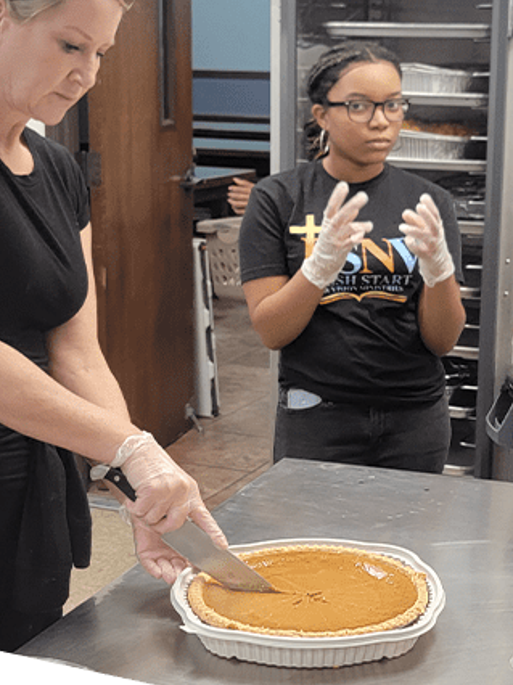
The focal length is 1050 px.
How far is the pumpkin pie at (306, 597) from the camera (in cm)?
130.2
